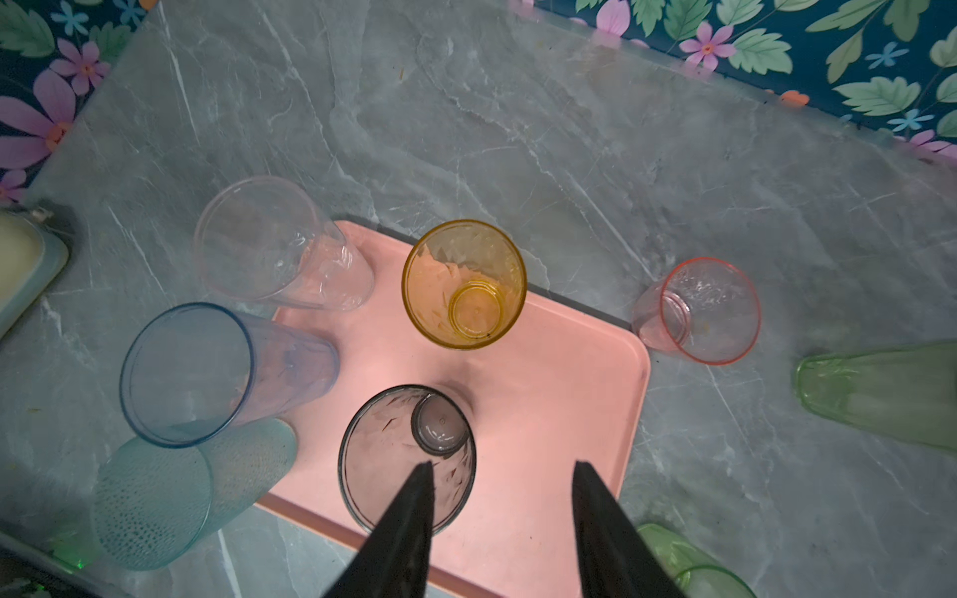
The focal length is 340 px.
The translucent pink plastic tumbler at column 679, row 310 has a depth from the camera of 14.3 inches.
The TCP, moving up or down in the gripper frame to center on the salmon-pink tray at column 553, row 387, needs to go 5.9 inches down.
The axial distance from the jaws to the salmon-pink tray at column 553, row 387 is 8.2 inches.
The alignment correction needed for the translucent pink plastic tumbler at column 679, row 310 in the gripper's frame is 7.8 inches to the right and 3.6 inches down.
